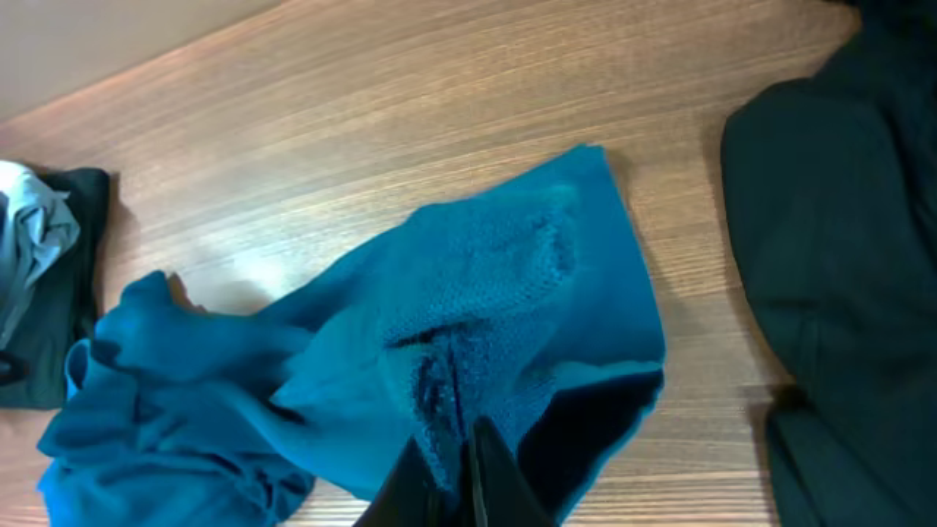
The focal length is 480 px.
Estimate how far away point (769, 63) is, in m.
0.349
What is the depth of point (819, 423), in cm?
28.3
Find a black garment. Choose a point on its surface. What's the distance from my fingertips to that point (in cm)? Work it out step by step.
Where the fingertips would meet: at (462, 436), depth ≈ 9.5 cm
Black garment: at (60, 316), depth ≈ 50.2 cm
Forward = object depth − fingertip depth = 50.2 − 9.5 = 40.7 cm
Right of the fingertips ≈ -43.0 cm
Down from the fingertips ≈ 2.4 cm
Total distance = √(forward² + right² + down²) = √(40.7² + (-43.0)² + 2.4²) = 59.3 cm
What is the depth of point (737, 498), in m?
0.309
